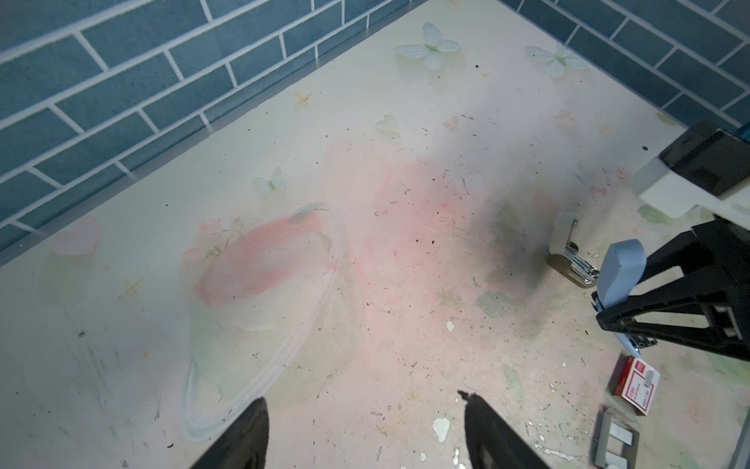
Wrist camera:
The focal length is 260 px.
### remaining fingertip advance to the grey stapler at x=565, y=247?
231 mm along the approach axis.

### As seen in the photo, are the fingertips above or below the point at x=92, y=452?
In the photo, the fingertips are above the point at x=92, y=452.

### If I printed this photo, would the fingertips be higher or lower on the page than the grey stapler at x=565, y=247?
The fingertips are lower in the photo.

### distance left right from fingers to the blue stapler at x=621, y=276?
Approximately 198 mm to the right.

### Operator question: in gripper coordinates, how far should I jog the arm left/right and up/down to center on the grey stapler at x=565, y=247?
Move 252 mm to the right and 51 mm down.

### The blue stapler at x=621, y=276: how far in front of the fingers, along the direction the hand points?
Around 109 mm forward.

